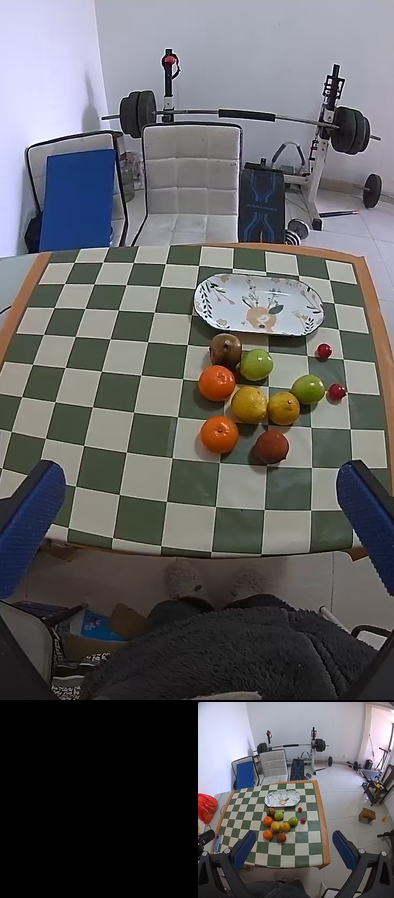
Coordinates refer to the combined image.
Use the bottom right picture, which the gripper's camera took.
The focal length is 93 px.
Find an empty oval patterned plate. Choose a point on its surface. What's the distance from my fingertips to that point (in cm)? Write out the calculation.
Where the fingertips would meet: at (294, 829), depth ≈ 12.9 cm
Empty oval patterned plate: at (282, 798), depth ≈ 71.6 cm
Ahead = object depth - fingertip depth = 71.6 - 12.9 = 58.7 cm
Right of the fingertips ≈ -8.7 cm
Down from the fingertips ≈ -7.9 cm
Straight-line distance = √(ahead² + right² + down²) = √(58.7² + (-8.7)² + (-7.9)²) = 59.9 cm
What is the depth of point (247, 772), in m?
1.193
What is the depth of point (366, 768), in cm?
219.7
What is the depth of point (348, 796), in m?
1.621
